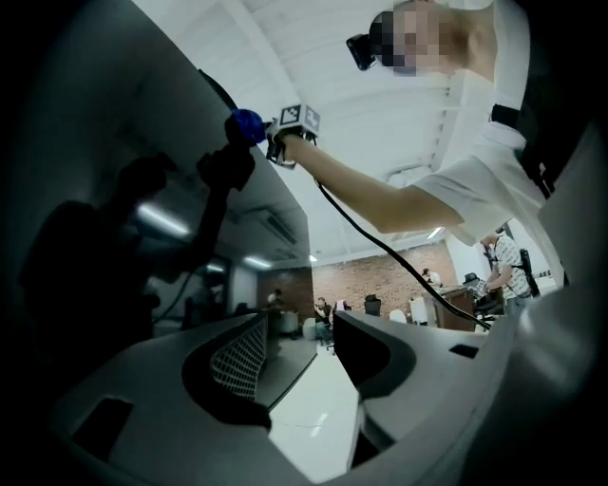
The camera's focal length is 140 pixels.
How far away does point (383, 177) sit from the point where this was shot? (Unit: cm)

205.3 cm

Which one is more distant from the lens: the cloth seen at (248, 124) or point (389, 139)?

Point (389, 139)

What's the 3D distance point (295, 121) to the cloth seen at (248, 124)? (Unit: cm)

15.7 cm

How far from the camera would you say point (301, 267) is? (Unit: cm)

60.2 cm

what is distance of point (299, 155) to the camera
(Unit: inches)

11.7 in

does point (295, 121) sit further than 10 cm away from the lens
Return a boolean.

True

